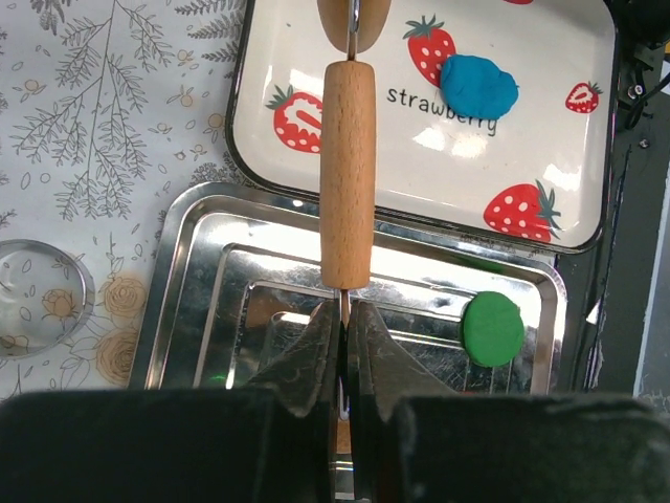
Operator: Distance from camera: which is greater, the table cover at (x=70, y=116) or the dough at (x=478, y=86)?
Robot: That would be the dough.
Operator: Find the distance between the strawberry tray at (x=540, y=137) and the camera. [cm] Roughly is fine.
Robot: It's 42 centimeters away.
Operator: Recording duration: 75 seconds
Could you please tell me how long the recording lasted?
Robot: 75 seconds
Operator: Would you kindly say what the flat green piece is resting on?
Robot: The flat green piece is resting on the silver metal tray.
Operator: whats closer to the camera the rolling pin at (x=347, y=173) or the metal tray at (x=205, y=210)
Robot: Closer: the rolling pin
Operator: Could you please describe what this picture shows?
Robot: A gripper is positioned by a wooden rolling pin above a white strawberry-patterned tray with a blue lump on it and a silver metal tray with a flat green piece, all beside a floral-patterned surface.
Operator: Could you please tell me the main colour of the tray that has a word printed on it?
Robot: The tray with the printed word is white.
